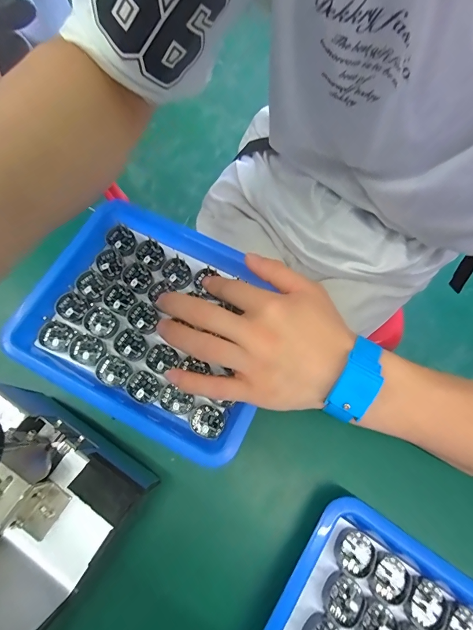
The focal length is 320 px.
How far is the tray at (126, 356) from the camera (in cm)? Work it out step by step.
Opposite edges: (29, 292), (254, 415)
Physical size: about 22.5 cm
Apparent size = sqrt((254 - 29)^2 + (415 - 292)^2) = 256 px
Depth = focal length * physical size / apparent size = 320 * 22.5 / 256 = 28.1 cm
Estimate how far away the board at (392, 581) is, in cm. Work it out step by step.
Opposite edges: (398, 557), (382, 600)
Physical size: about 3.2 cm
Apparent size = sqrt((398 - 382)^2 + (600 - 557)^2) = 46 px
Depth = focal length * physical size / apparent size = 320 * 3.2 / 46 = 22.3 cm
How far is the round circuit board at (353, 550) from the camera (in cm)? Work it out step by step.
Opposite edges: (356, 529), (356, 577)
Physical size: about 3.5 cm
Apparent size = 577 - 529 = 48 px
Depth = focal length * physical size / apparent size = 320 * 3.5 / 48 = 23.3 cm
